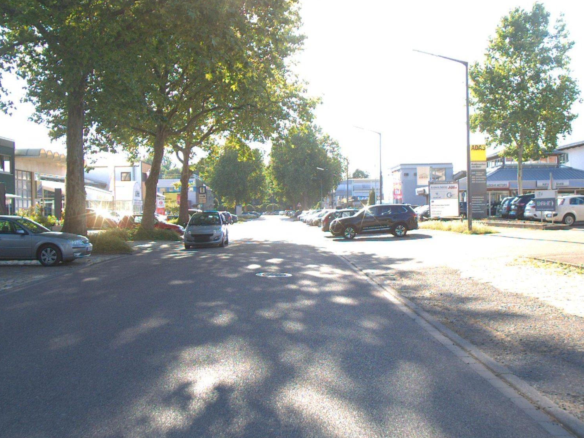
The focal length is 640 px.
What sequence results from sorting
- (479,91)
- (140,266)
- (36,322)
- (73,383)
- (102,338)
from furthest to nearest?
1. (479,91)
2. (140,266)
3. (36,322)
4. (102,338)
5. (73,383)

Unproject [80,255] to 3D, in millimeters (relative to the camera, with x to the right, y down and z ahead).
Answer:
(-6263, 1019, 18931)

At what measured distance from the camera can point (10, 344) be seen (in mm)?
8016

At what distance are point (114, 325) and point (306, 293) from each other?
4.25m

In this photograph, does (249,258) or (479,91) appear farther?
(479,91)

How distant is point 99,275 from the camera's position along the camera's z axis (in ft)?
53.1

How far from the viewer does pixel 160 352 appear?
7.10m

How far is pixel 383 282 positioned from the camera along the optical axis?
44.8 ft

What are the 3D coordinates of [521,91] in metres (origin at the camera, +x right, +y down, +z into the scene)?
(15.46, -8.22, 42.61)

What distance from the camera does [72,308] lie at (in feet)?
35.4

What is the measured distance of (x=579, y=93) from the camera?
136 ft

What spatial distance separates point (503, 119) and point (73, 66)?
31.8 metres

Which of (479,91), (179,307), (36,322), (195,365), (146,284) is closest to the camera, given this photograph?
(195,365)

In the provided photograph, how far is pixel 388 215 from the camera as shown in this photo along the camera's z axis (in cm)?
3335

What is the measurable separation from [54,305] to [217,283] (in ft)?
10.9

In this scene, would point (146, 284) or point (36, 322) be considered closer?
point (36, 322)

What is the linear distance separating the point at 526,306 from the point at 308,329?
3.63 m

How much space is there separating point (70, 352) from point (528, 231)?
2496cm

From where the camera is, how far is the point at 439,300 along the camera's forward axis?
433 inches

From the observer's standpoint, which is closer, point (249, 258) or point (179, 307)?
point (179, 307)

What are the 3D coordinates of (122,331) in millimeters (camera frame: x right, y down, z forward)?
(-2231, 1403, 8403)

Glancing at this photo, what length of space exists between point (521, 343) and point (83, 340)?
5.24 meters

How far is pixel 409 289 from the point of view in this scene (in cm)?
1256
